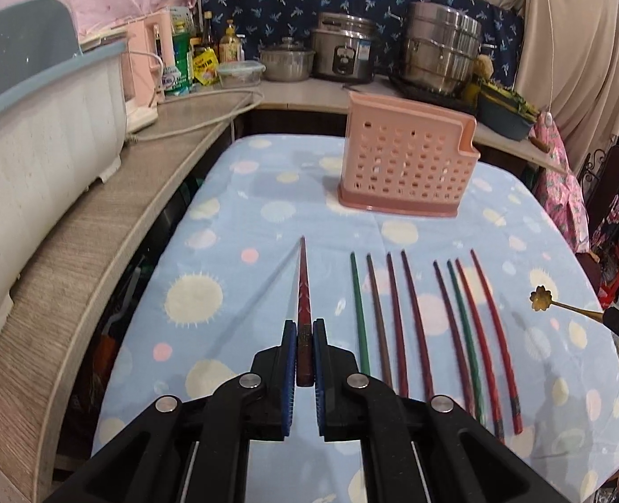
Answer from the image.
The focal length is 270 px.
Could you estimate how far the spot at (324, 257) is from the camera (inches)?
11.8 inches

How far from the camera would you say the spot at (371, 248) is (inches)?
12.3 inches

For the log: distance between the spot at (258, 435) and the spot at (242, 217) (inches)?
11.9 inches

Check which of the spot at (258, 435) and the spot at (288, 209) is farther from the camera.
The spot at (288, 209)

